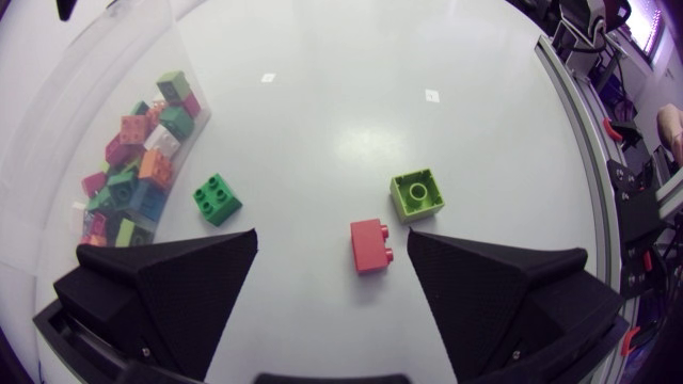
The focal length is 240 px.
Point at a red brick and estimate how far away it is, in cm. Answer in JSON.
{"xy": [371, 244], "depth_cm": 14.3}
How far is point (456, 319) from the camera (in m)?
0.060
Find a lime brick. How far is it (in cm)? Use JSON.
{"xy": [415, 192], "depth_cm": 17.7}
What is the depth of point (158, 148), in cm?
18.2
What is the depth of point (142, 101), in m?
0.148
